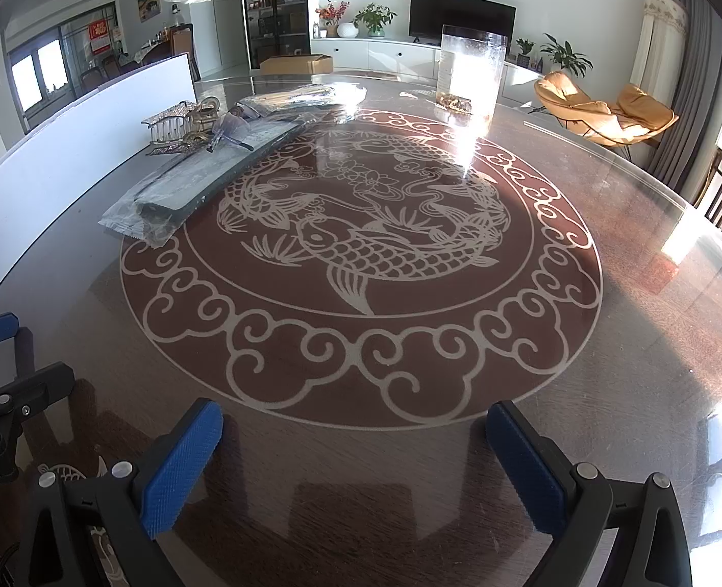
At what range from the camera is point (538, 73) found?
1759mm

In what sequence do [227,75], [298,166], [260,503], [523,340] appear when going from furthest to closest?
[227,75] → [298,166] → [523,340] → [260,503]

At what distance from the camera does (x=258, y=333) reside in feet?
0.441

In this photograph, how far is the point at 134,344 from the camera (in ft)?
0.416

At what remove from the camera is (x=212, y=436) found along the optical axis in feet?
0.312

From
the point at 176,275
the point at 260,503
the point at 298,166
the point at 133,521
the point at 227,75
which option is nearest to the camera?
the point at 133,521

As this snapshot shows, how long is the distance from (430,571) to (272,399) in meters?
0.090

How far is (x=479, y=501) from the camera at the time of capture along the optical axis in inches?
3.55

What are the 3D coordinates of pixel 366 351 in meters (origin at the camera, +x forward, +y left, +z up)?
(0.130, -0.002, -0.024)

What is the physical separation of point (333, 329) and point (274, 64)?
3147 mm

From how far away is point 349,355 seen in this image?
12.8 cm

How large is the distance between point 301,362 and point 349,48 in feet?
10.212

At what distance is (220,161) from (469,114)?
12.16 inches

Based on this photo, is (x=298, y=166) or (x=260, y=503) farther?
(x=298, y=166)

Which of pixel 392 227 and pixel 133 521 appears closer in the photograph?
pixel 133 521

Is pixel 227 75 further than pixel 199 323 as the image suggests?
Yes

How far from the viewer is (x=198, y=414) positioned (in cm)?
9.0

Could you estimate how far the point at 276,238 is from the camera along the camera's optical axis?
17.4cm

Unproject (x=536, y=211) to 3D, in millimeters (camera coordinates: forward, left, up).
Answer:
(205, -131, 63)

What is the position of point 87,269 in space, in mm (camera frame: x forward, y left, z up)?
(162, 195, 21)

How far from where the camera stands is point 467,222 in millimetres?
188

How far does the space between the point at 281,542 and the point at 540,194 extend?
282 millimetres

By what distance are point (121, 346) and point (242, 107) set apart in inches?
10.23
